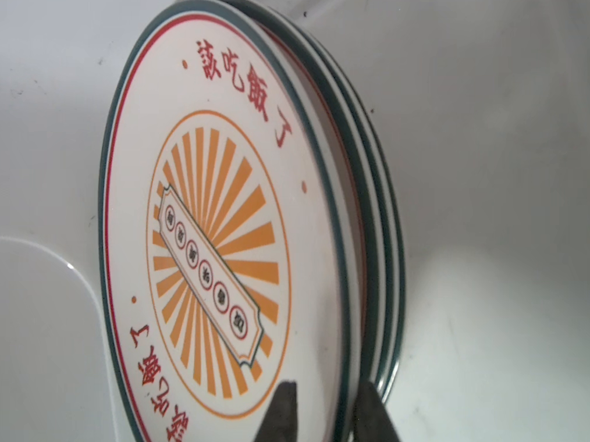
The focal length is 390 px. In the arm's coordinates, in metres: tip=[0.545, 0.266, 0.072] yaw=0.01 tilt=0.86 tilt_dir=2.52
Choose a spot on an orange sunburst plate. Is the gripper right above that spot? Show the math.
Orange sunburst plate: pixel (215, 257)
Going straight down, the gripper lands at: (331, 394)
Gap right in the image ≈ -0.069 m
Gap up in the image ≈ 0.022 m
Image right, in the arm's axes = (cos(yaw), sin(yaw)) = (cos(0.01), sin(0.01)) = (1.000, 0.010)
Image up, in the arm's axes = (-sin(yaw), cos(yaw)) = (-0.010, 1.000)
Move = gap right × image right + gap up × image up = -0.069 × (1.000, 0.010) + 0.022 × (-0.010, 1.000) = (-0.069, 0.021) m
Target = tip + move = (0.545, 0.266) + (-0.069, 0.021) = (0.476, 0.287) m
Length of the move = √((-0.069)² + 0.021²) = 0.072 m
Lined up (within 0.02 m)? 0.072 ≥ 0.02, so no
